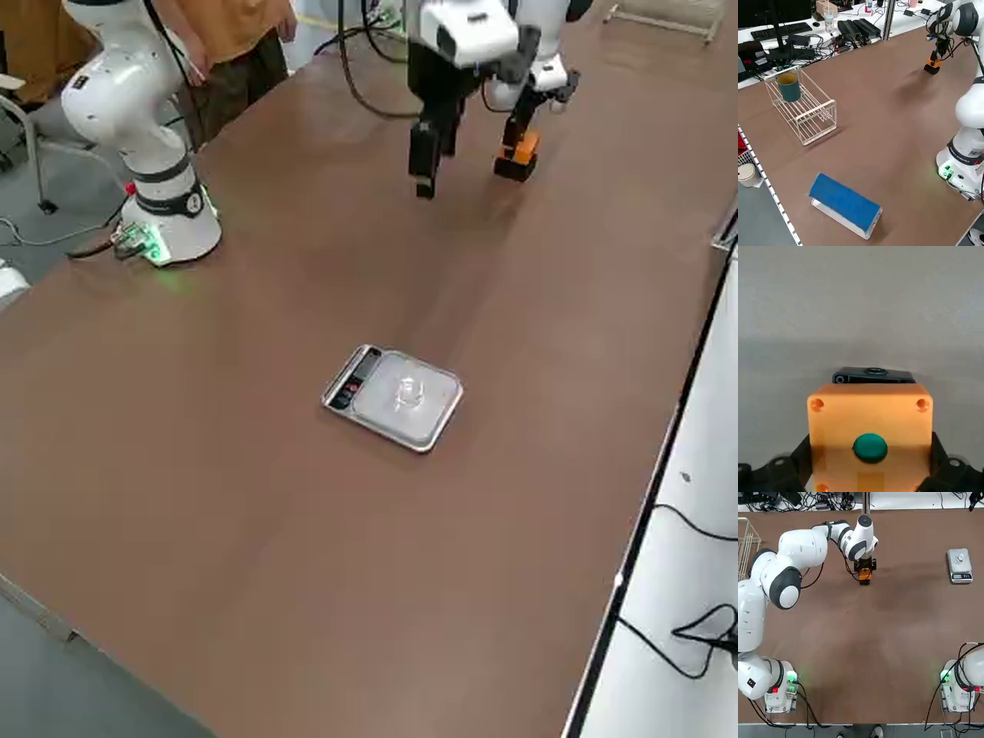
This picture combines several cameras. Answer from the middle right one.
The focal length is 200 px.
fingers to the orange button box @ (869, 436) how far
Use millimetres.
About 33 mm straight-line.
